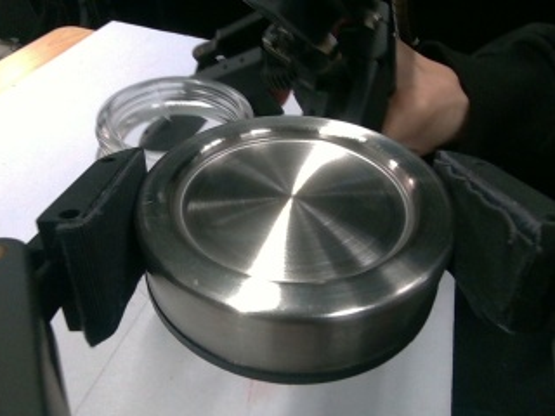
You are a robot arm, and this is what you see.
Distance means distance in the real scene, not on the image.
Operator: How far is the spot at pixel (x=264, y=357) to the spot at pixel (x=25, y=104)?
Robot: About 45.2 cm.
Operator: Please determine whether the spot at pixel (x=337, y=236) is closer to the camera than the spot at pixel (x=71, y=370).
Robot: Yes.
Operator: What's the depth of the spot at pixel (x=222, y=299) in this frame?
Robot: About 6.9 cm.
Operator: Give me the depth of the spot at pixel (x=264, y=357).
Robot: About 7.3 cm.
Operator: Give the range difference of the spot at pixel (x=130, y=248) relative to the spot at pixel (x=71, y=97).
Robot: About -32.8 cm.
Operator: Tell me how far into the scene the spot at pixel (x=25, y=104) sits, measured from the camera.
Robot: About 40.2 cm.
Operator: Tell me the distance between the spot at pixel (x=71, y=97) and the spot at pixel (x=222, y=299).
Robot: About 43.4 cm.
